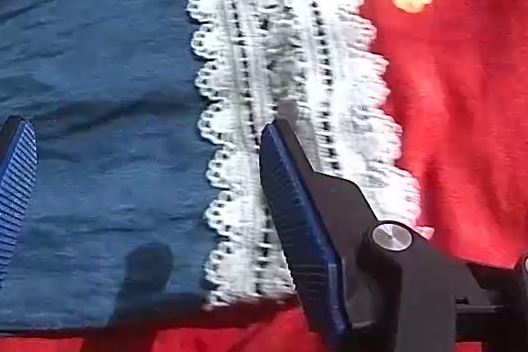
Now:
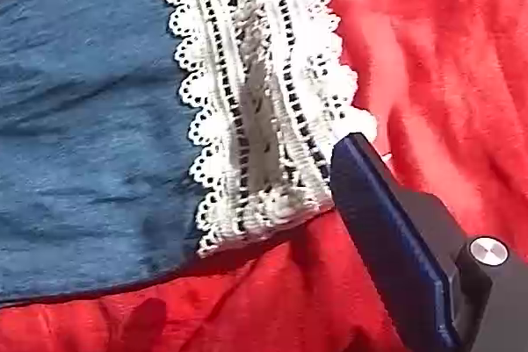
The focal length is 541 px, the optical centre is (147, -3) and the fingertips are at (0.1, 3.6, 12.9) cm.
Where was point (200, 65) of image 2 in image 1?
[224, 95]
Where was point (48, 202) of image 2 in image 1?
[47, 229]
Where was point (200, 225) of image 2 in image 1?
[210, 276]
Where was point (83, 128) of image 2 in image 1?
[94, 157]
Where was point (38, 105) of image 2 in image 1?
[47, 125]
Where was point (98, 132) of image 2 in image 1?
[110, 162]
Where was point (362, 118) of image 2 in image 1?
[392, 176]
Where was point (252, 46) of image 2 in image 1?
[283, 79]
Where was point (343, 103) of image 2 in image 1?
[385, 163]
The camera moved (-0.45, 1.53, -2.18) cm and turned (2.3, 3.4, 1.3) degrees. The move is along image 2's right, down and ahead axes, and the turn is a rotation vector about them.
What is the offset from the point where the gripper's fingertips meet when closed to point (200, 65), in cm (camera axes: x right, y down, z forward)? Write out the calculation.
Same point in image 1: (224, 95)
Lens distortion: small
Corrected for the turn = (224, 95) rotated by (-2.3, -3.4, -1.3) degrees = (194, 115)
Disparity in y = 115 - 65 = 50 px
Pixels from centre = 115 - (-3) = 118 px
Depth = (focal length × move down - pixels from centre × move ahead) / disparity = (541 × 1.53 - 118 × (-2.18)) / 50 = (827.73 - (-257.24)) / 50 = 1084.97 / 50 = 21.7 cm
Right of the camera = (x - centre x) × depth / focal length = (200 - 147) × 21.7 / 541 = 2.1 cm
Down from the camera = (y - centre y) × depth / focal length = (65 - (-3)) × 21.7 / 541 = 2.7 cm
Offset = (right, down, depth) - fingertips = (2.1, 2.7, 21.7) - (0.1, 3.6, 12.9) = (2.0, -0.9, 8.8) cm
Would closing now pinch that exact spot? no
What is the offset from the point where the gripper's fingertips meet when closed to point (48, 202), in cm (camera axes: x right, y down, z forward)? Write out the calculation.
Same point in image 1: (47, 229)
Lens distortion: too large to triangulate
Depth by eye ≈ 20.2 cm
Right of the camera ≈ -3.9 cm
Down from the camera ≈ 8.2 cm
Offset = (right, down, depth) - fingertips = (-3.9, 8.2, 20.2) - (0.1, 3.6, 12.9) = (-4.0, 4.6, 7.3) cm
Would closing now pinch that exact spot? no
